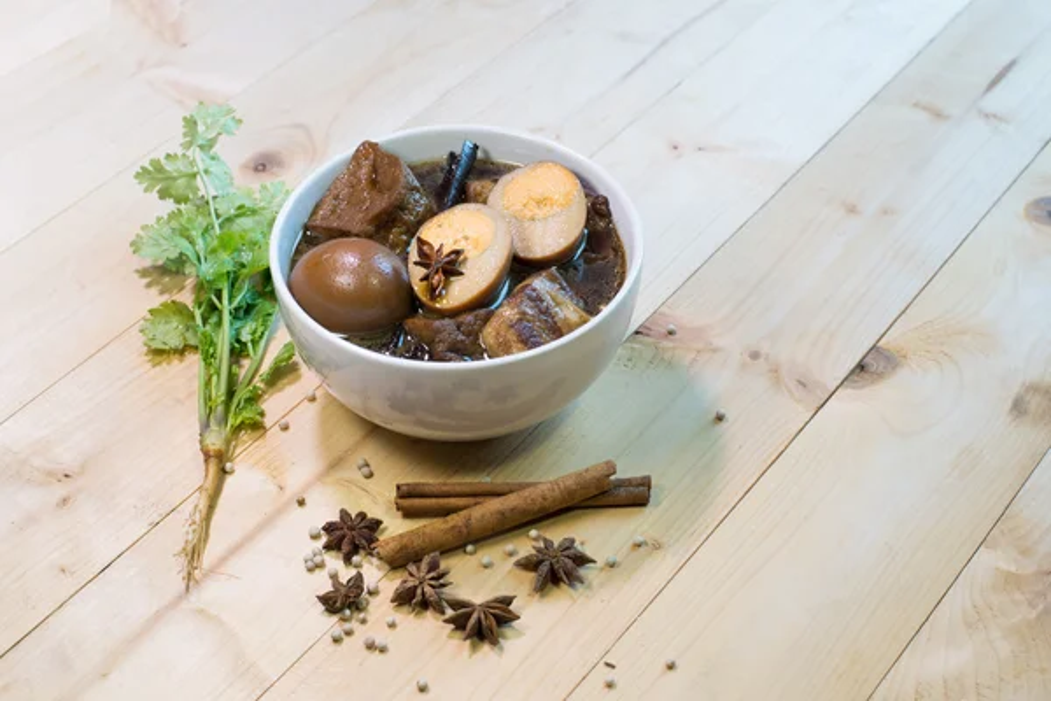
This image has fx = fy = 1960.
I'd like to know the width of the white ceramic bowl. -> Maybe 0.143 m.
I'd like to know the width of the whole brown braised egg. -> Maybe 0.040 m.
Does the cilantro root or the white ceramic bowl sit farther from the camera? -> the cilantro root
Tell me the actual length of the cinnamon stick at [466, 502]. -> I'd guess 0.109 m.
